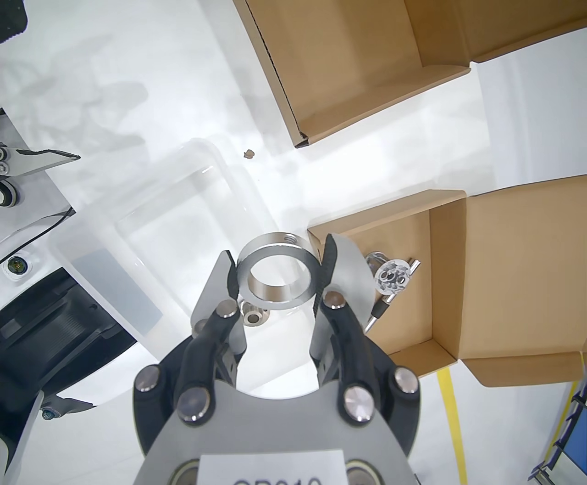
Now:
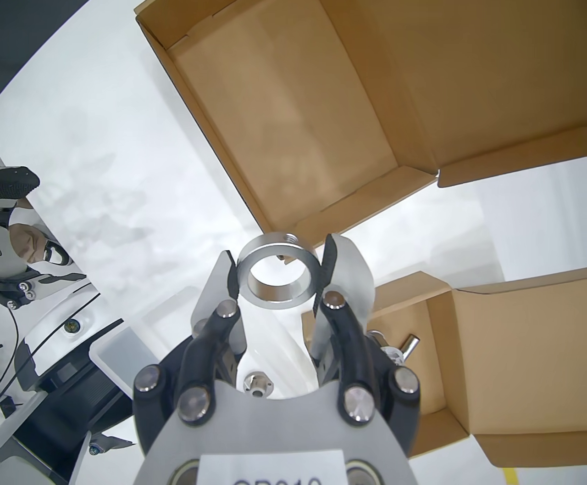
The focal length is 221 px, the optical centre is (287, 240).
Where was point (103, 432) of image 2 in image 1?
[59, 394]
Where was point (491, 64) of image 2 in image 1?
out of view
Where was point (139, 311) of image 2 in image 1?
[114, 219]
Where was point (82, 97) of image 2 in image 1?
out of view
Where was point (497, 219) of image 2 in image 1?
[500, 145]
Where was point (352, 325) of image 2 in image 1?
on the gripper
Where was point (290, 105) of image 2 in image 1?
out of view
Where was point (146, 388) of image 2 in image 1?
on the gripper
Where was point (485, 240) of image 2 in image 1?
[487, 165]
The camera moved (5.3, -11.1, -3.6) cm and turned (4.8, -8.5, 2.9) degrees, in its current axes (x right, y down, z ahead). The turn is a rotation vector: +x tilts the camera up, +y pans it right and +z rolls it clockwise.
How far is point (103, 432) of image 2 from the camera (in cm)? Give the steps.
In image 1: (59, 394)
Lens distortion: too large to triangulate
Depth by eye: about 68.6 cm
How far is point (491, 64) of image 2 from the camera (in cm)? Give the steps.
In image 1: out of view, so can't triangulate
Depth by eye: about 14.3 cm
